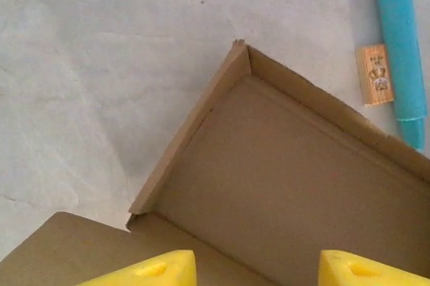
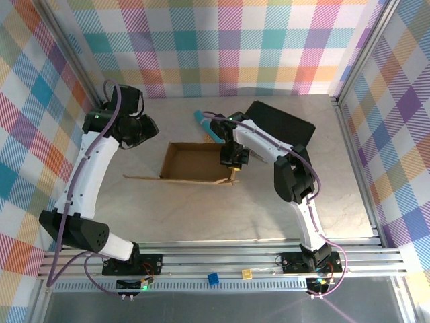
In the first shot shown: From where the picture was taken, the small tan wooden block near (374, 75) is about 411mm away.
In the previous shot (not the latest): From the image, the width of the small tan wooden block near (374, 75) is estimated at 32mm.
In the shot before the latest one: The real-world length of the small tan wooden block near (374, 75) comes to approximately 61mm.
